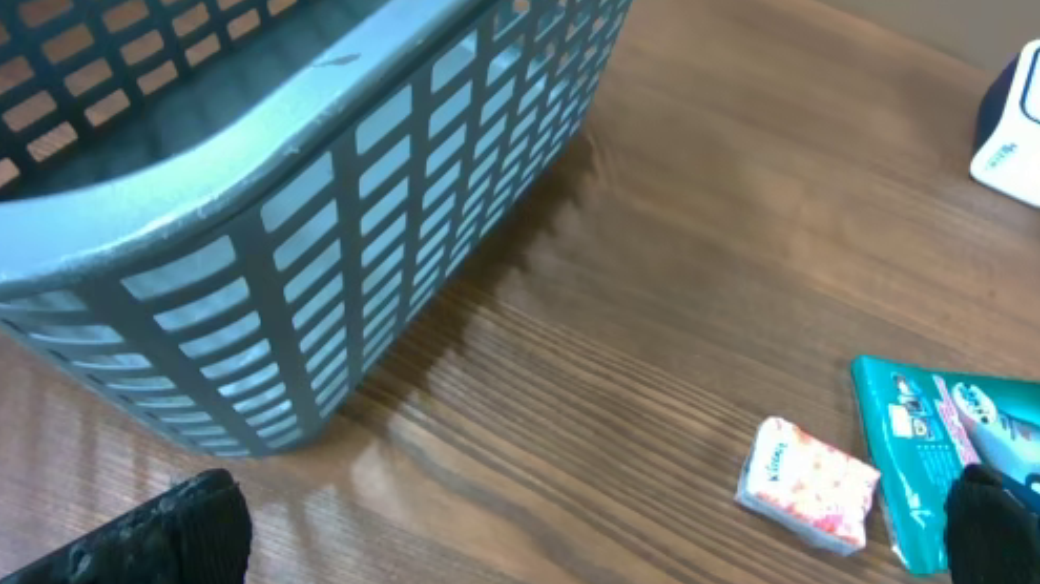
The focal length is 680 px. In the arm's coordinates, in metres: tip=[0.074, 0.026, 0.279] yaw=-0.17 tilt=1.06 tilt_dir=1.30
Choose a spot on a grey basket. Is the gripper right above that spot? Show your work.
Grey basket: at (368, 200)
Where the gripper would land: below the image
Offset right in the image ~ -0.059 m
Offset up in the image ~ 0.115 m
Image right, in the arm's axes = (cos(yaw), sin(yaw)) = (cos(-0.17), sin(-0.17)) = (0.986, -0.169)
Image up, in the arm's axes = (-sin(yaw), cos(yaw)) = (0.169, 0.986)
Move = offset right * image right + offset up * image up = -0.059 * (0.986, -0.169) + 0.115 * (0.169, 0.986) = (-0.039, 0.123) m
Goal = tip + move = (0.074, 0.026) + (-0.039, 0.123) = (0.035, 0.149) m
Distance to move = sqrt((-0.039)**2 + 0.123**2) = 0.129 m
Lined up (within 0.02 m)? 0.129 >= 0.02, so no
